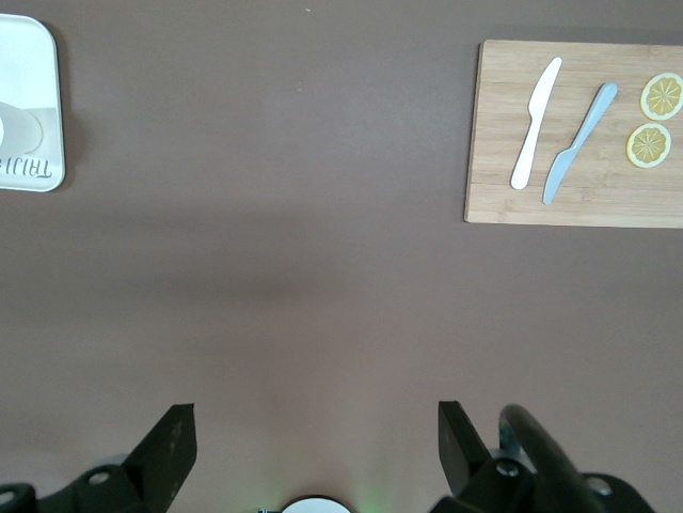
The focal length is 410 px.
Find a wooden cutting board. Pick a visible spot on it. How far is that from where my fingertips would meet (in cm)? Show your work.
Where the fingertips would meet: at (316, 408), depth: about 16.4 cm
Wooden cutting board: at (605, 191), depth: about 57.7 cm
Forward = object depth - fingertip depth = 57.7 - 16.4 = 41.3 cm
Right of the fingertips: about 38.0 cm
Down from the fingertips: about -15.3 cm
Distance = sqrt(forward^2 + right^2 + down^2) = sqrt(41.3^2 + 38.0^2 + (-15.3)^2) = 58.2 cm
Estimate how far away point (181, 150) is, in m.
0.569
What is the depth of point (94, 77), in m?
0.547
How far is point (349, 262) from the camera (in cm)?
60.7
